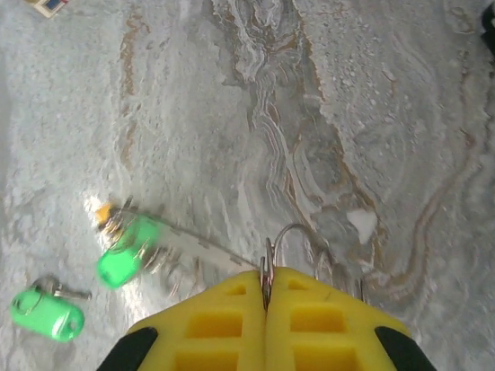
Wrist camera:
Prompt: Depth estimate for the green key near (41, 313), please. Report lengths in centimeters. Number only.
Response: 22.5

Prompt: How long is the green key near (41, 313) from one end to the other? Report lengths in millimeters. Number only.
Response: 49

